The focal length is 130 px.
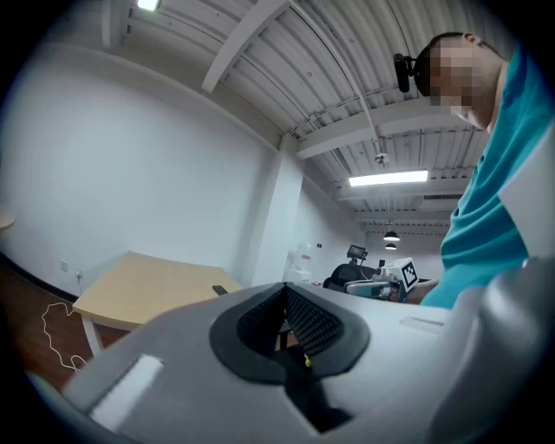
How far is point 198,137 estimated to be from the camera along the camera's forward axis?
3.875ft

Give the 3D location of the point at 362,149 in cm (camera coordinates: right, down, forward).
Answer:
(138.8, -118.8, 178.9)

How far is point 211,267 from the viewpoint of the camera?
1.290 m

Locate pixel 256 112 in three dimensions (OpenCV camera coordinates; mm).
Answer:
(-325, -1574, 1554)

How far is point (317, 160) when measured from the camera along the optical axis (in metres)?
2.395

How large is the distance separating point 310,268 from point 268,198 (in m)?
1.830

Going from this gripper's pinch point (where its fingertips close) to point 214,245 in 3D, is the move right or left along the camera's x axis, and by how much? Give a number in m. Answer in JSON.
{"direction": "left", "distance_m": 0.730}

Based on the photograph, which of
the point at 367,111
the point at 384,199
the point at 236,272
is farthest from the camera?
the point at 384,199

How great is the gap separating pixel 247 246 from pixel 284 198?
0.813 metres

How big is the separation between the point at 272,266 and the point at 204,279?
2.976ft

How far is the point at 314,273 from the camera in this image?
9.067 feet

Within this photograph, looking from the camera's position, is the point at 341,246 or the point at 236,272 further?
the point at 341,246

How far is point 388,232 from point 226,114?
15.457ft

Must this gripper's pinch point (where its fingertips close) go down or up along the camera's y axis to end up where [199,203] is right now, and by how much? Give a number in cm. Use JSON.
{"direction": "up", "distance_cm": 24.4}

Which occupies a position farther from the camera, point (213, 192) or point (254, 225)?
point (254, 225)

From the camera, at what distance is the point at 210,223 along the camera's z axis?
1343 mm

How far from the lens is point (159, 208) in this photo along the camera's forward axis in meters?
0.996

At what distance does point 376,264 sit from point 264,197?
4752 millimetres

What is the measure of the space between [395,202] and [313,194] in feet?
8.408

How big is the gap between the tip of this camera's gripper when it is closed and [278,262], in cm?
167.4

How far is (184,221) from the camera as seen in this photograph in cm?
116.0

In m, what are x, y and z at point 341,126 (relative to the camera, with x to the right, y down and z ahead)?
(0.813, -1.243, 1.393)

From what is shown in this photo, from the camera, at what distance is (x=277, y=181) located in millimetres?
1703

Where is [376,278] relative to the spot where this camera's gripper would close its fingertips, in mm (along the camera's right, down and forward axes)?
(244, 95, 166)

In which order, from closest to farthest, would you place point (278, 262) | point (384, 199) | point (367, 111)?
point (367, 111) → point (278, 262) → point (384, 199)

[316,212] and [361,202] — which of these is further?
[361,202]

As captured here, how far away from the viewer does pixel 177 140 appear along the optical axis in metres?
1.041
